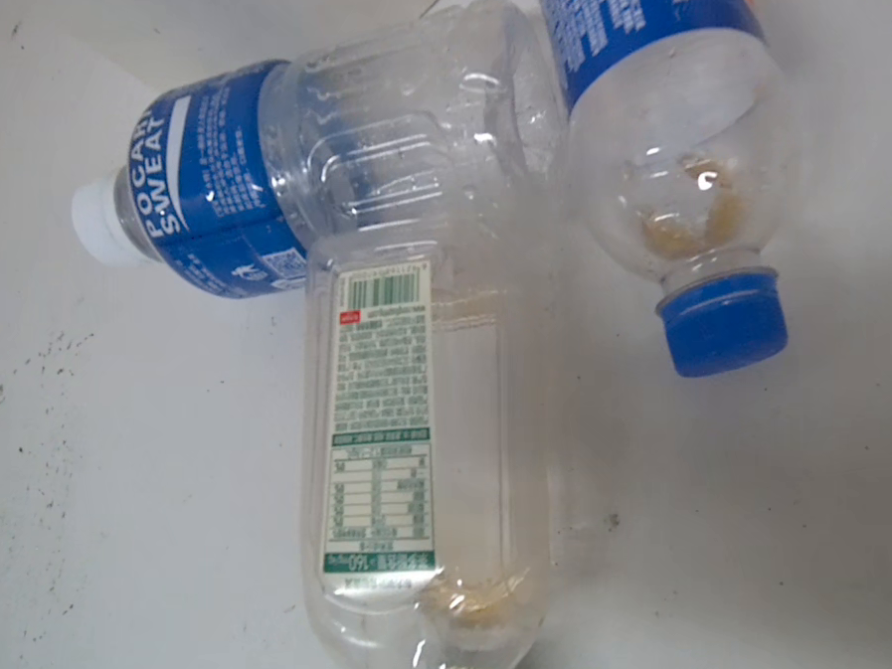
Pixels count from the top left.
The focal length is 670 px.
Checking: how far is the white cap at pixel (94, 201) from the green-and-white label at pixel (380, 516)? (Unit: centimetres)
Taking depth into account, the white cap at pixel (94, 201) and the green-and-white label at pixel (380, 516) are 15.3cm apart.
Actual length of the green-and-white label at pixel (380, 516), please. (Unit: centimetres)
Measured along its longest side, the green-and-white label at pixel (380, 516) is about 7.6cm.
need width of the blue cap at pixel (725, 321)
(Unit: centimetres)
The width across the blue cap at pixel (725, 321) works out to 2.9cm.
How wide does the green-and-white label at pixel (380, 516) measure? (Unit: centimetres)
To grasp the green-and-white label at pixel (380, 516), the gripper must open about 2.6cm.
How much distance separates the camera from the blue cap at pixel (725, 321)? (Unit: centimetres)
The blue cap at pixel (725, 321) sits 16.9cm from the camera.
